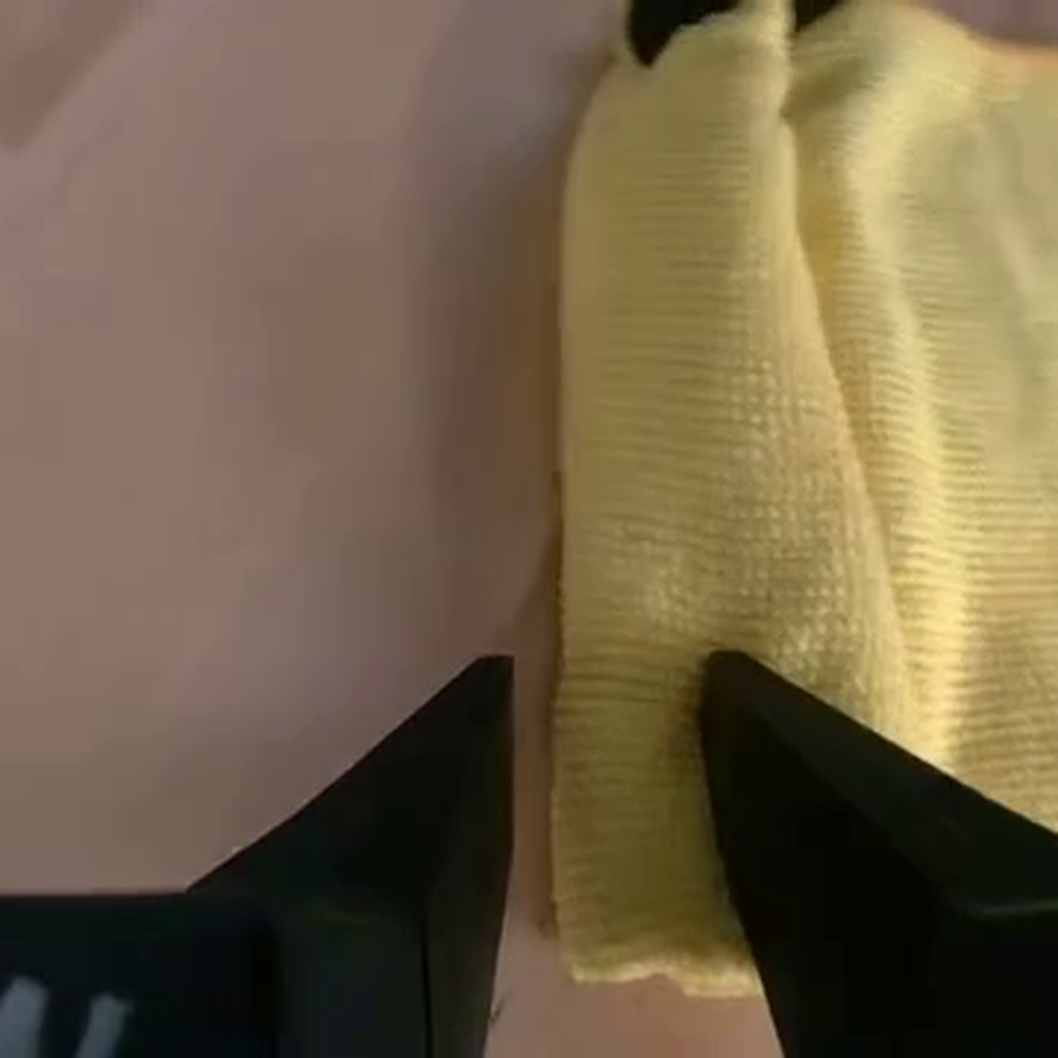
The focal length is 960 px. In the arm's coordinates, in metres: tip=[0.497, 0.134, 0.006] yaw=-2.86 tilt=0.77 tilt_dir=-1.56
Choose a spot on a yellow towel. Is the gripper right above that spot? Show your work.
Yellow towel: at (1006, 427)
Going straight down, the gripper lands at: (613, 698)
Error right in the picture: about 0.064 m
Error up in the picture: about 0.044 m
Picture right, in the arm's axes = (cos(yaw), sin(yaw)) = (cos(-2.86), sin(-2.86)) = (-0.961, -0.278)
Picture up, in the arm's axes = (-sin(yaw), cos(yaw)) = (0.278, -0.961)
Move = error right * picture right + error up * picture up = 0.064 * (-0.961, -0.278) + 0.044 * (0.278, -0.961) = (-0.049, -0.060) m
Goal = tip + move = (0.497, 0.134) + (-0.049, -0.060) = (0.448, 0.074) m
Distance to move = sqrt((-0.049)^2 + (-0.060)^2) = 0.077 m
Lined up (within 0.02 m)? 0.077 >= 0.02, so no
